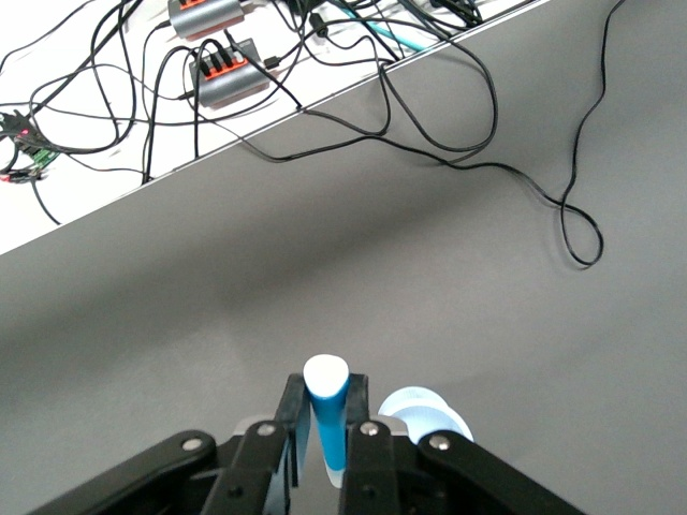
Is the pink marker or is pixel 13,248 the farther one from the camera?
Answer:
not in the image
